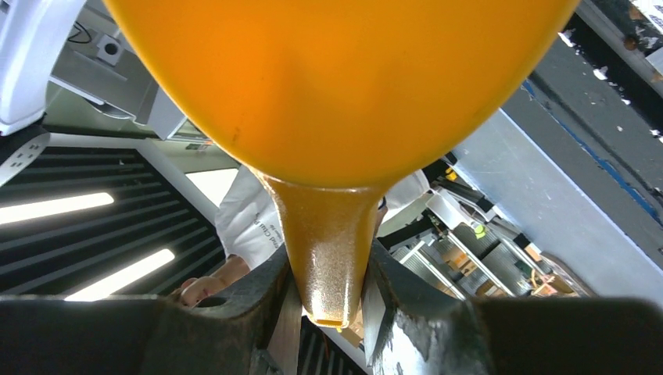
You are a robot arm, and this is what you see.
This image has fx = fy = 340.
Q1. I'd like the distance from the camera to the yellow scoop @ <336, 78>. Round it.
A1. 0.05 m

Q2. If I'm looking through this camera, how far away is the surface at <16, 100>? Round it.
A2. 0.29 m

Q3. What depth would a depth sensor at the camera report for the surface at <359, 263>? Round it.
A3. 0.10 m

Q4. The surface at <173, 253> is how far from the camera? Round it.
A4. 2.98 m

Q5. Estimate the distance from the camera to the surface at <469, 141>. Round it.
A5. 0.46 m

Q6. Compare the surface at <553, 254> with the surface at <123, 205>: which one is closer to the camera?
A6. The surface at <553, 254>

